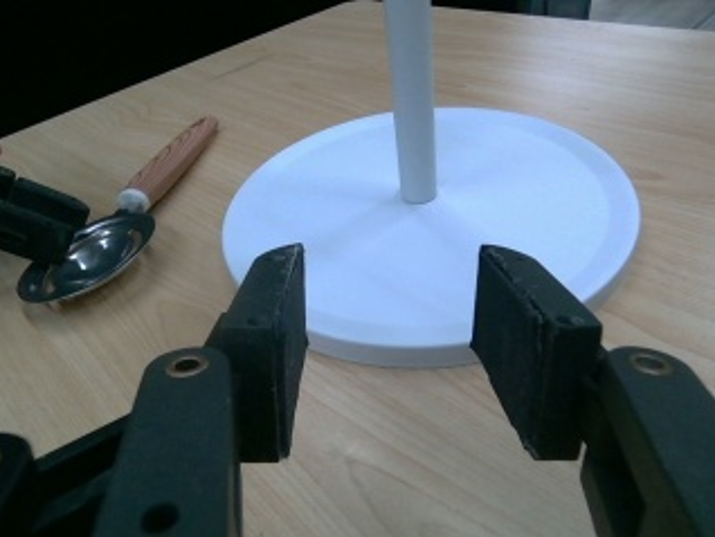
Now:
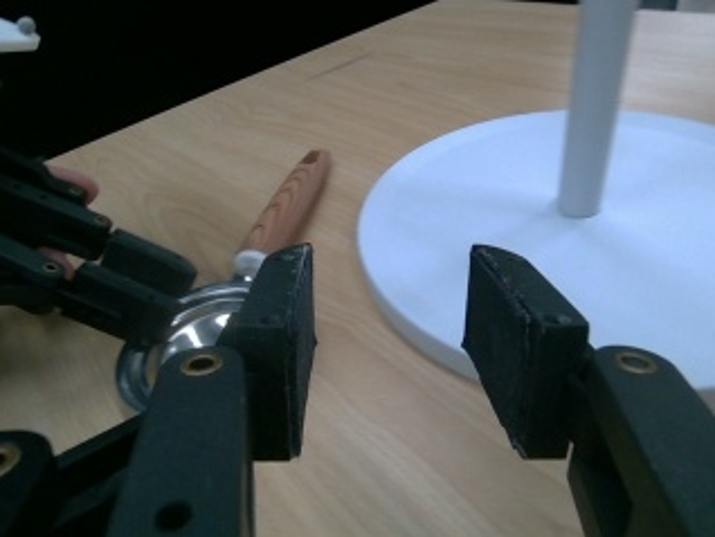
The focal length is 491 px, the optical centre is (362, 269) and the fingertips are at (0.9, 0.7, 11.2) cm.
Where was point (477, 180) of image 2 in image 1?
[339, 173]
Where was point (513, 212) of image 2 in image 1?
[363, 200]
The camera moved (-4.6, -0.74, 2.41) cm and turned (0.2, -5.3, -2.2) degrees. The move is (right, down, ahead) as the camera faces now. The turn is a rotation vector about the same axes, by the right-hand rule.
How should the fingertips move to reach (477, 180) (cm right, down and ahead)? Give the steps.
In image 1: (339, 173)
Lens distortion: small
Corrected for the turn = (339, 173) rotated by (-0.2, 5.3, 2.2) degrees = (388, 175)
Shift in x = 388 − 477 = -89 px
Pixels from centre = 388 − 362 = 26 px
Depth = (focal length × move right − pixels from centre × move ahead) / shift = (491 × (-4.6) − 26 × 2.41) / (-89) = (-2258.6 − 62.66) / (-89) = -2321.26 / (-89) = 26.1 cm
Right of the camera = (x − centre x) × depth / focal length = (477 − 362) × 26.1 / 491 = 6.1 cm
Down from the camera = (y − centre y) × depth / focal length = (180 − 269) × 26.1 / 491 = -4.7 cm
Offset = (right, down, depth) − fingertips = (6.1, -4.7, 26.1) − (0.9, 0.7, 11.2) = (5.2, -5.4, 14.9) cm
Is that point where the fingertips would close? no
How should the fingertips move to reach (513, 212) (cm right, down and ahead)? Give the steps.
In image 1: (363, 200)
Lens distortion: small
Corrected for the turn = (363, 200) rotated by (-0.2, 5.3, 2.2) degrees = (411, 202)
Shift in x = 411 − 513 = -102 px
Pixels from centre = 411 − 362 = 49 px
Depth = (focal length × move right − pixels from centre × move ahead) / shift = (491 × (-4.6) − 49 × 2.41) / (-102) = (-2258.6 − 118.09) / (-102) = -2376.69 / (-102) = 23.3 cm
Right of the camera = (x − centre x) × depth / focal length = (513 − 362) × 23.3 / 491 = 7.2 cm
Down from the camera = (y − centre y) × depth / focal length = (212 − 269) × 23.3 / 491 = -2.7 cm
Offset = (right, down, depth) − fingertips = (7.2, -2.7, 23.3) − (0.9, 0.7, 11.2) = (6.3, -3.4, 12.1) cm
Is that point where the fingertips would close? no
